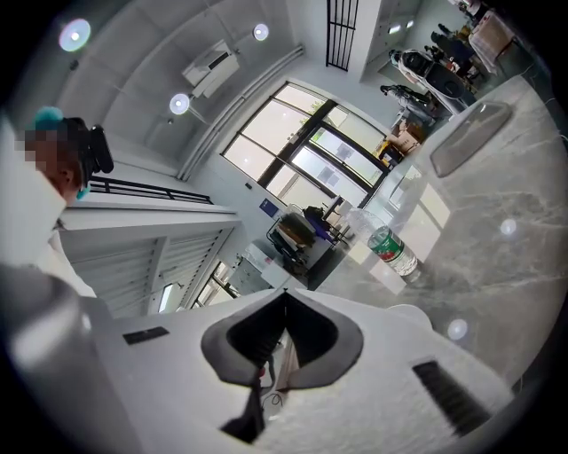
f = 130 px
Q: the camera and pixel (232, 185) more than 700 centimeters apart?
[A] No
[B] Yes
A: A
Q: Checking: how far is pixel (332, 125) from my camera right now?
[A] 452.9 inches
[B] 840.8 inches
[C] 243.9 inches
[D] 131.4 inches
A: D
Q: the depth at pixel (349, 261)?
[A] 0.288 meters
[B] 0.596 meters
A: B
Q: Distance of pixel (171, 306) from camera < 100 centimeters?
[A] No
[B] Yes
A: A
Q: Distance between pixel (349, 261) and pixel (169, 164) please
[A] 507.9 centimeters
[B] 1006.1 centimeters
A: A
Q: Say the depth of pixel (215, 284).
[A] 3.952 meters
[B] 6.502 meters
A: A
